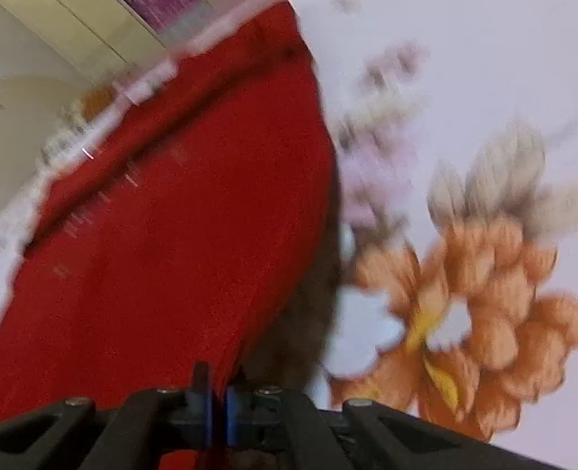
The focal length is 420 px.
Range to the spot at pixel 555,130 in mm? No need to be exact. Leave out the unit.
168
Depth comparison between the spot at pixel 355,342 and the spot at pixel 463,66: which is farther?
spot at pixel 463,66
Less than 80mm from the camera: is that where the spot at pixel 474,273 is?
no
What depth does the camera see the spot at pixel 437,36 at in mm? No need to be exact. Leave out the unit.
275
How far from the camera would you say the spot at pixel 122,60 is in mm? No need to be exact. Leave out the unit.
2553
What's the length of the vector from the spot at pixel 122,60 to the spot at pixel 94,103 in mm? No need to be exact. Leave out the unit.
805
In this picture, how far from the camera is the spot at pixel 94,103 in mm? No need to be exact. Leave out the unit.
1949
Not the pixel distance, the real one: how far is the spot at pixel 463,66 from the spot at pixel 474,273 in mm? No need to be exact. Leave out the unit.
152
